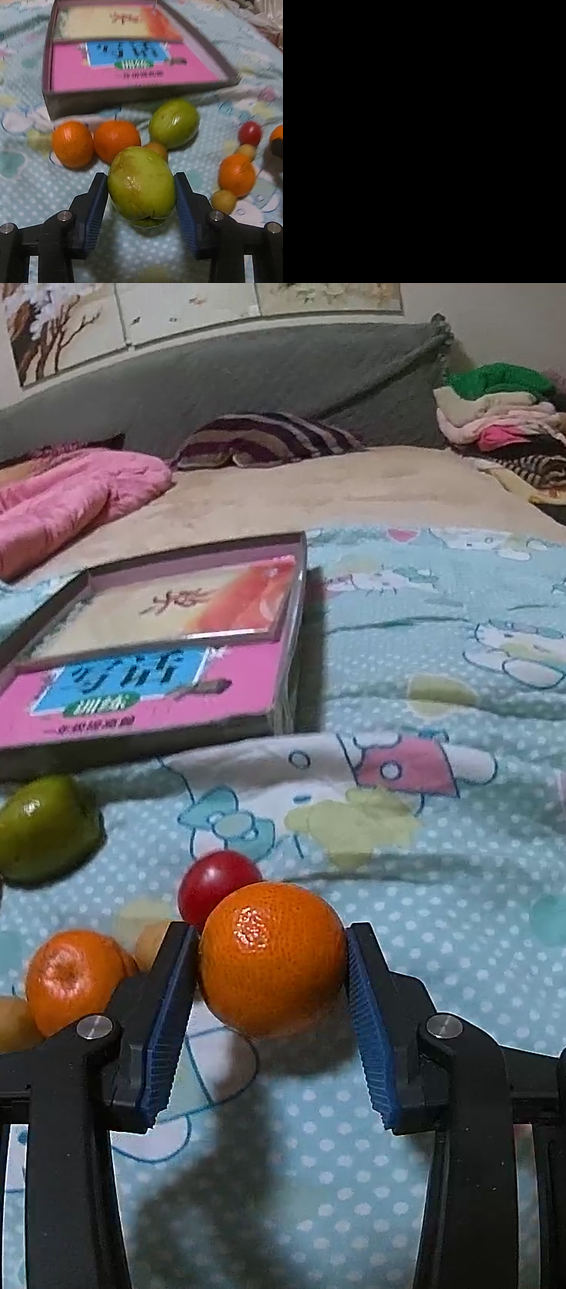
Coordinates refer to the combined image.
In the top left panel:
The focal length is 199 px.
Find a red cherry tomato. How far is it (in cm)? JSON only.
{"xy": [250, 133], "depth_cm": 19.5}
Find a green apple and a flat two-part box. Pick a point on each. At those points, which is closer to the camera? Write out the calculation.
Green apple: at (142, 188), depth ≈ 9.9 cm
Flat two-part box: at (131, 91), depth ≈ 18.3 cm
Compare the depths: 9.9 < 18.3
Answer: green apple
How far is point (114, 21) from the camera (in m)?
0.302
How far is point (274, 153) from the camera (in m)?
0.173
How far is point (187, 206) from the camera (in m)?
0.085
